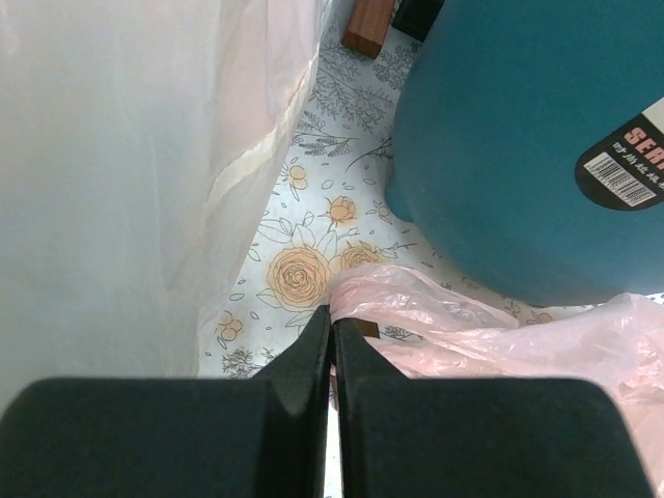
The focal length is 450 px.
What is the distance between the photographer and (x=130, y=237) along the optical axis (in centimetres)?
19.9

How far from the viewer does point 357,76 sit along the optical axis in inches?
13.36

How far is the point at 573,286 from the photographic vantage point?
0.748 feet

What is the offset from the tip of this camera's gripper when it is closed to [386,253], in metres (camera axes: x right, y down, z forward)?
(0.036, -0.017, 0.148)

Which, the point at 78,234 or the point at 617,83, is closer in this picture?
the point at 617,83

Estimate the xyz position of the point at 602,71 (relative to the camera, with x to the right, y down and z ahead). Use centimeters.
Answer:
(8.3, -5.5, 13.5)

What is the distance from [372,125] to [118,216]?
0.647ft

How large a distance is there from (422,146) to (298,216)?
9.3cm

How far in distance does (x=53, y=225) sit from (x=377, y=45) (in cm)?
25.7

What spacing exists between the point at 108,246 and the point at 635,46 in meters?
0.208

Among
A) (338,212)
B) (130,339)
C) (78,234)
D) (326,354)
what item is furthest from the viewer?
(338,212)

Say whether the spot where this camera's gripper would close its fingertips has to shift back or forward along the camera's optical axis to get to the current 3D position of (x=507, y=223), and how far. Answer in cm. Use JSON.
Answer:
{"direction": "forward", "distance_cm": 5.7}

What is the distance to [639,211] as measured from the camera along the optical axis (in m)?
0.156

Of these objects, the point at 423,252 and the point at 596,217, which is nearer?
the point at 596,217

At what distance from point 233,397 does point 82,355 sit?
213 millimetres

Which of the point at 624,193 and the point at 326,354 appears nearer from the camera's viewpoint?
the point at 326,354

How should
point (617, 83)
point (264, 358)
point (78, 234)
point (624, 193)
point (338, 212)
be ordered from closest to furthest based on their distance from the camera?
point (617, 83)
point (624, 193)
point (78, 234)
point (264, 358)
point (338, 212)

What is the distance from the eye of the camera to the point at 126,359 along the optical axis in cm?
21.9

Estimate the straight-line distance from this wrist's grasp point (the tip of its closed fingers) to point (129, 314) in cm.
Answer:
11.8

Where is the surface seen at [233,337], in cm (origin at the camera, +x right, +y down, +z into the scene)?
(-5.6, 5.0, 25.4)

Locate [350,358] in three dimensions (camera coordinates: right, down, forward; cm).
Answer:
(0.4, 2.4, 9.7)

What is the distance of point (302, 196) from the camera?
0.294 metres

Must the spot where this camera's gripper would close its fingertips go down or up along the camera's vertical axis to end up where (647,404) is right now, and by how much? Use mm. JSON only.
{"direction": "down", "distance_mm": 66}

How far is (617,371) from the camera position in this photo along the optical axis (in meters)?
0.232

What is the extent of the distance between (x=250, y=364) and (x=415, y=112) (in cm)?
16.6

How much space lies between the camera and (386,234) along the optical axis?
0.987 ft

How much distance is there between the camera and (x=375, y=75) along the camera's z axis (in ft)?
1.130
